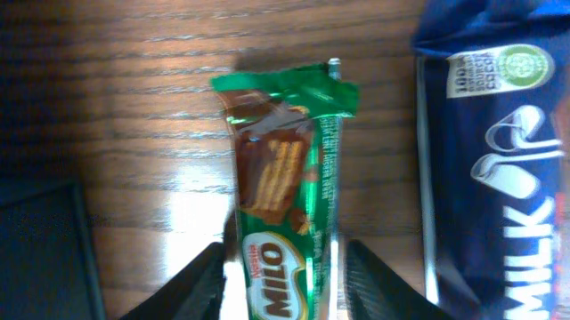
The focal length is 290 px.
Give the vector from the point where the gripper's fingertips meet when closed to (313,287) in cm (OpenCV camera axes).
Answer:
(0.8, -0.1, -2.0)

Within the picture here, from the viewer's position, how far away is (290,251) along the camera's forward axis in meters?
0.07

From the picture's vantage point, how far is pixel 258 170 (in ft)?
0.23

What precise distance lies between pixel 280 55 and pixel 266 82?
0.02 meters

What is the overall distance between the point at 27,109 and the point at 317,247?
4.21 inches

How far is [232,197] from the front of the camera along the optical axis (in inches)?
3.85

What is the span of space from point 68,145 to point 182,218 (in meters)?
0.05

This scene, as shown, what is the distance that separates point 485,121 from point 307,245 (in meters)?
0.05

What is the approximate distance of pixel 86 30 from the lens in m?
0.09

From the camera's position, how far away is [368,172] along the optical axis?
92 millimetres

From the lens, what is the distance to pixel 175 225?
0.10 m

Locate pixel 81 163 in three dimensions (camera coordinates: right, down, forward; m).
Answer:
(-0.070, 0.002, 0.100)

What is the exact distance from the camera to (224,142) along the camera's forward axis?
0.09 meters

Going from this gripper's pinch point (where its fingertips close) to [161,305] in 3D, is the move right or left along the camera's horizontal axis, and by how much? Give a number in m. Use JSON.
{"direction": "left", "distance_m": 0.025}

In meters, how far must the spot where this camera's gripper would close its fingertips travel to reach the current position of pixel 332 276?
0.02

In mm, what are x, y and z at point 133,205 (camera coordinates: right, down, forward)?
(-53, 17, 101)

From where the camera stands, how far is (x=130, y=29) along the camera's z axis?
0.09 m

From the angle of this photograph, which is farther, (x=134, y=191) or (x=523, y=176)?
(x=134, y=191)

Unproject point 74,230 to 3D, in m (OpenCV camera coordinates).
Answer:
(-0.070, 0.024, 0.097)

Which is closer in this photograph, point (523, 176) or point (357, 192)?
point (523, 176)

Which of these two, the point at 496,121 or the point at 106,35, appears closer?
the point at 496,121

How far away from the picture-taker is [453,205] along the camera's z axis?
7.4 centimetres

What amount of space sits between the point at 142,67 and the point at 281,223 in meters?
0.07

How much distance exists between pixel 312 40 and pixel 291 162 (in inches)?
1.61
